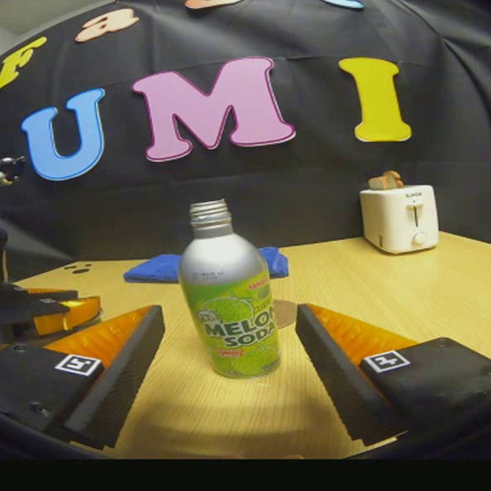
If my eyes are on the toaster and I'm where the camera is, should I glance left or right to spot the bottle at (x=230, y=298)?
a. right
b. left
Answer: b. left
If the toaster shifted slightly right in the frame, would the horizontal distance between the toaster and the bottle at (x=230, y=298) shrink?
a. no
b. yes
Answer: a. no
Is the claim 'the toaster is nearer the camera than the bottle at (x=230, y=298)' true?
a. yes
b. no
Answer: b. no
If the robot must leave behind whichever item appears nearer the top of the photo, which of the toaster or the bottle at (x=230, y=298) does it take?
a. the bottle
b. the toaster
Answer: a. the bottle
